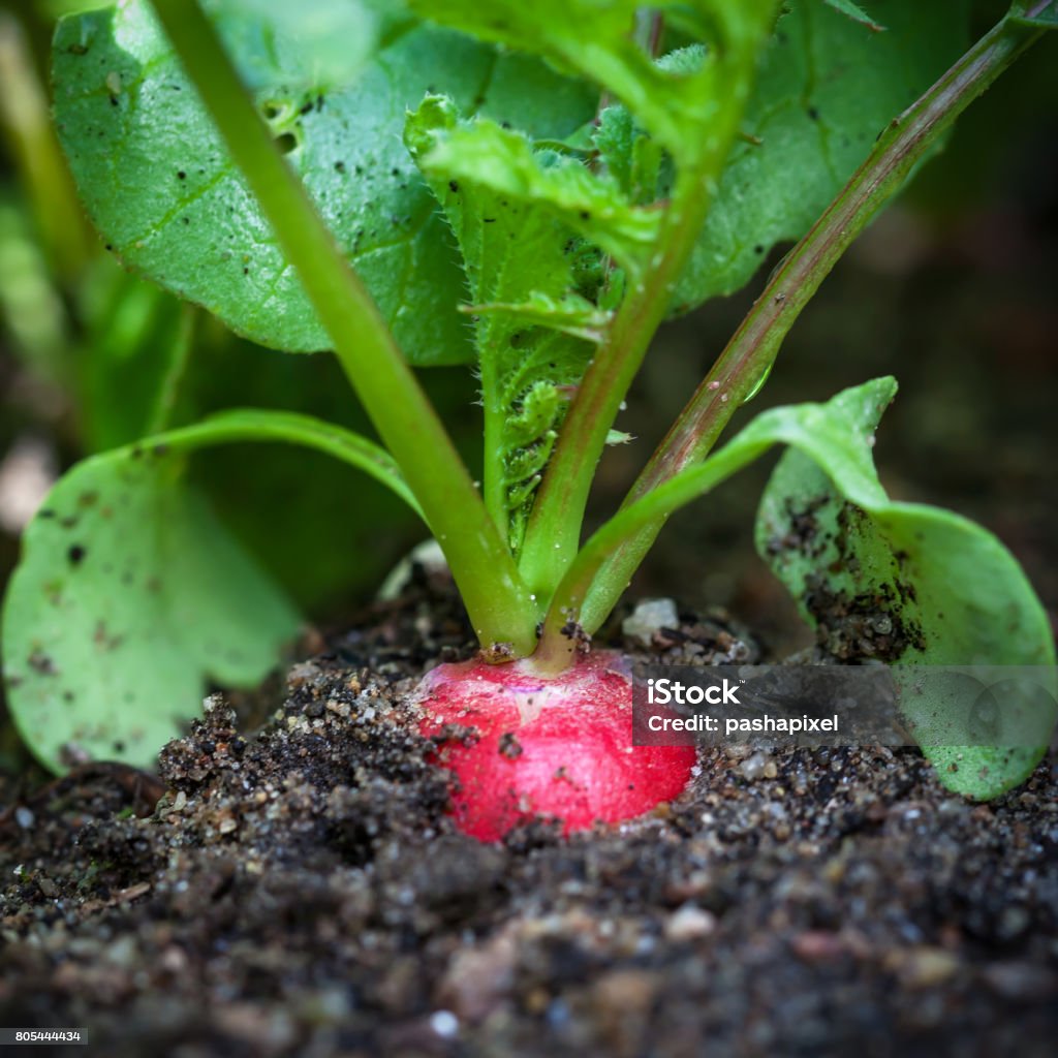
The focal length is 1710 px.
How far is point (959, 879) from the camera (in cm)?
13.2
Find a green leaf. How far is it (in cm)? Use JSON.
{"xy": [523, 280], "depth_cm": 15.5}
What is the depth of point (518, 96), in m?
0.182
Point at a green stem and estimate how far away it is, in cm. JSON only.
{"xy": [629, 337], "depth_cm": 14.9}
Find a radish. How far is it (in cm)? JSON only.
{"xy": [546, 744], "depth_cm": 14.8}
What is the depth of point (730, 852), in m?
0.139
